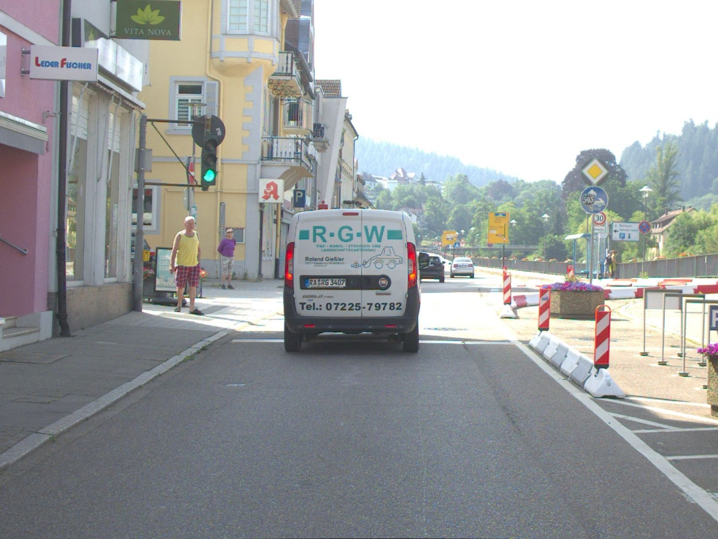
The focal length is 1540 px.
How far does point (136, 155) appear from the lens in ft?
86.4

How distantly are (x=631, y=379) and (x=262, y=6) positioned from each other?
37224 mm

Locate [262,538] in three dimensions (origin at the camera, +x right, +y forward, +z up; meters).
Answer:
(-0.48, 7.70, -1.34)

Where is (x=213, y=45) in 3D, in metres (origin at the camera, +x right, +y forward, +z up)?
(-4.99, 52.70, 7.62)

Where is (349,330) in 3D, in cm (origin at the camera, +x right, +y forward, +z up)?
(-12, 1906, -75)

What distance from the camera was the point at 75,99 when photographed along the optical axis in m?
20.7

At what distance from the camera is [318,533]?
25.6 feet

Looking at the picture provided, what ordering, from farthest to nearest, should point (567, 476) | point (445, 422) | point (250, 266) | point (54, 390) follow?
point (250, 266) > point (54, 390) > point (445, 422) > point (567, 476)

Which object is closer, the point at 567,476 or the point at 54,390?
the point at 567,476

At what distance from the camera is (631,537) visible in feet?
25.8

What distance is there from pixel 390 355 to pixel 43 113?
207 inches

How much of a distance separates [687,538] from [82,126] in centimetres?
1485

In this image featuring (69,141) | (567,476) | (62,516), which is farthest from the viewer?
(69,141)

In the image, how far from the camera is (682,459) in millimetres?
10873

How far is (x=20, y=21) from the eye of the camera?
17656mm

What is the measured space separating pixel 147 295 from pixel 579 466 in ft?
56.1

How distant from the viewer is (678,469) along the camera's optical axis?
10248 mm

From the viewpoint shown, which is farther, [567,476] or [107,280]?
[107,280]

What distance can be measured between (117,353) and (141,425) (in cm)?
604

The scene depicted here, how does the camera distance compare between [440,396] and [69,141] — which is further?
[69,141]

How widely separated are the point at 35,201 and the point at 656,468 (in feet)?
37.1

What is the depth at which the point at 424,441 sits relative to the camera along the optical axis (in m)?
11.4

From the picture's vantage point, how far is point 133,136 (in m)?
26.3
